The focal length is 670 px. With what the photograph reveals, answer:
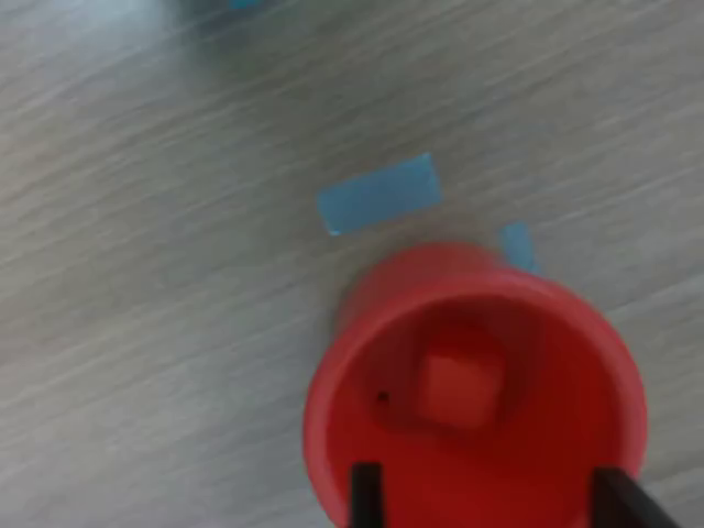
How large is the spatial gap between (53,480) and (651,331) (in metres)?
0.243

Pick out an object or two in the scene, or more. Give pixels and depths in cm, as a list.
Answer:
- cup (455,388): 25.9 cm

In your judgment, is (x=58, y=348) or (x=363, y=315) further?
(x=58, y=348)

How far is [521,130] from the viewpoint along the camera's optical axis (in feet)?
0.782

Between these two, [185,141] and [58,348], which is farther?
[58,348]

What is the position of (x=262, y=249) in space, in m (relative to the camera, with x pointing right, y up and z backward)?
(-0.033, 0.006, -0.248)

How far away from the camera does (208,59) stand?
0.753 feet

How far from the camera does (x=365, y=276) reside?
0.247 meters

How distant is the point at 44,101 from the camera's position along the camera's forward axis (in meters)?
0.232

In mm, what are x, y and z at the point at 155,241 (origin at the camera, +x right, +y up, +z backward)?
(-71, 9, -246)

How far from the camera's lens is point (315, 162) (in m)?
0.240

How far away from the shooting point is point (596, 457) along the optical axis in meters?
0.205

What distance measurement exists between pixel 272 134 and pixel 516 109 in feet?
0.282

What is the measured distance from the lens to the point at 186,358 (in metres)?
0.259

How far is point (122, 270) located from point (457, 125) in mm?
132

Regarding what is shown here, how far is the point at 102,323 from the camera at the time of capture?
0.255m

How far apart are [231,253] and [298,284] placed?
27 millimetres

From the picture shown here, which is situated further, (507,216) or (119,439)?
(119,439)
